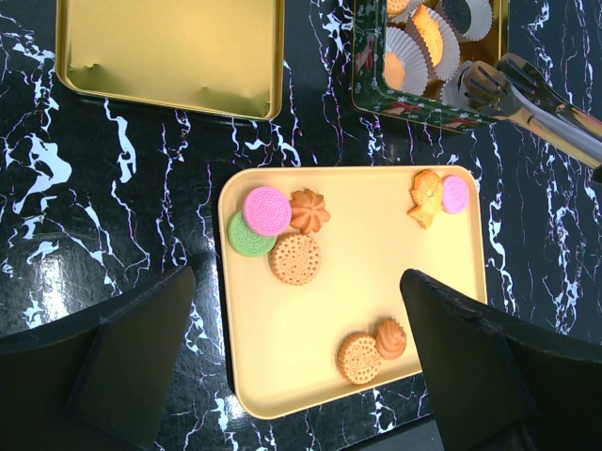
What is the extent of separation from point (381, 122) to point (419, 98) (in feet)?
0.177

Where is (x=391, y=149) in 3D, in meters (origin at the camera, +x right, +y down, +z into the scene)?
(0.097, -0.086, 0.399)

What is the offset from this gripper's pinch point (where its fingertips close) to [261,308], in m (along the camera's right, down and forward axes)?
(-0.034, 0.052, 0.180)

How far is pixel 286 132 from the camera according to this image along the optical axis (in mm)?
348

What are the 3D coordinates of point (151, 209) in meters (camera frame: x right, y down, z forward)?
(-0.122, -0.016, 0.297)

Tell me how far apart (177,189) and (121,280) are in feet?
0.279

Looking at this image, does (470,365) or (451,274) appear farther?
(451,274)

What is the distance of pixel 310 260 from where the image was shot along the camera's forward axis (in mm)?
340

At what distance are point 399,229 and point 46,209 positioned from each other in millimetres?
320

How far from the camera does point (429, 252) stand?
0.413 meters

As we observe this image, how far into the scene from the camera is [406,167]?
0.388 meters

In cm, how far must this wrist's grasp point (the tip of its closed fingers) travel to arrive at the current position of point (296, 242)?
18.5

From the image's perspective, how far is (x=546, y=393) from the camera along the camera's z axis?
0.208 feet

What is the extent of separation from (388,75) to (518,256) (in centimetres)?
29.7

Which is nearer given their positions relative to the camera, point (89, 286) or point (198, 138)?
point (89, 286)

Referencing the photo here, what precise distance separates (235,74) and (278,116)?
0.174ft

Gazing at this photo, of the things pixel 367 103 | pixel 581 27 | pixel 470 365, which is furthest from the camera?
pixel 581 27

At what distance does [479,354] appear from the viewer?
8.7cm

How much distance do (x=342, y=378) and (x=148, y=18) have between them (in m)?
0.368

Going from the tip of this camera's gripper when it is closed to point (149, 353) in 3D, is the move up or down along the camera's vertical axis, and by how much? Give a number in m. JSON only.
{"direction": "down", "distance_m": 0.017}

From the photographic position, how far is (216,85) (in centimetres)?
32.0

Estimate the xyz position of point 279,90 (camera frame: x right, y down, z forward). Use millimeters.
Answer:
(-21, -128, 339)

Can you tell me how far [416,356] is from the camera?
0.401 meters

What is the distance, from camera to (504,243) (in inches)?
18.50

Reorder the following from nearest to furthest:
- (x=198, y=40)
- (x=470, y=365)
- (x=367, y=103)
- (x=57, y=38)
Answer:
(x=470, y=365), (x=57, y=38), (x=198, y=40), (x=367, y=103)

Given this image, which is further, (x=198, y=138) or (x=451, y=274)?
(x=451, y=274)

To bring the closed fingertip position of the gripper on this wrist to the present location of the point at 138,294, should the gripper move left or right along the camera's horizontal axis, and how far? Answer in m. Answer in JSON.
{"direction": "left", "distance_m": 0.046}
